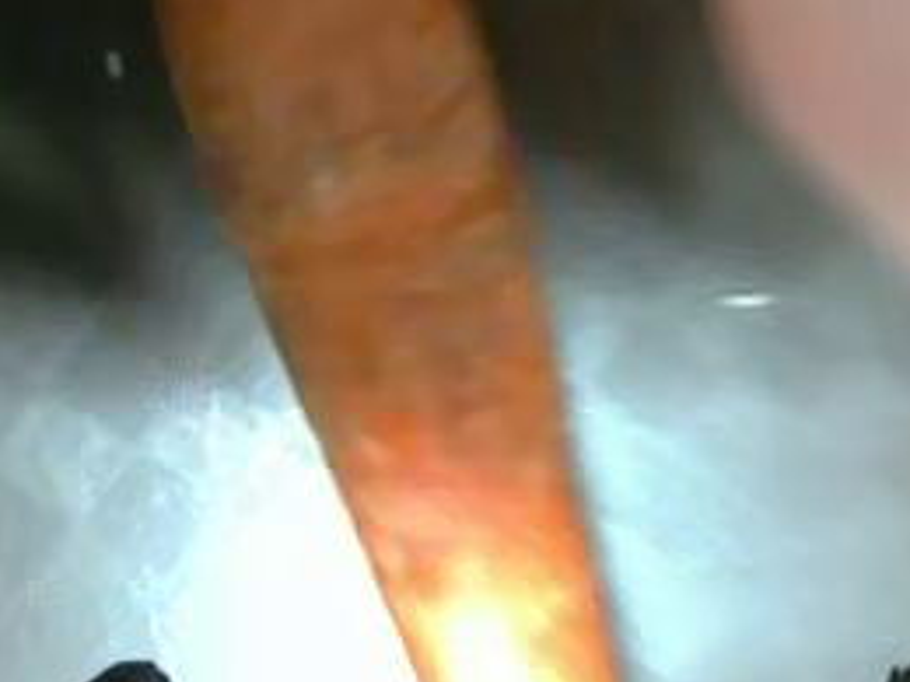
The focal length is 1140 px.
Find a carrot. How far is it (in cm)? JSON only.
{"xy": [323, 40], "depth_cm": 9.7}
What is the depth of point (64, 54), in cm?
11.8
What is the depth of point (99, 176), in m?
0.122
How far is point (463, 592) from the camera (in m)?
0.117
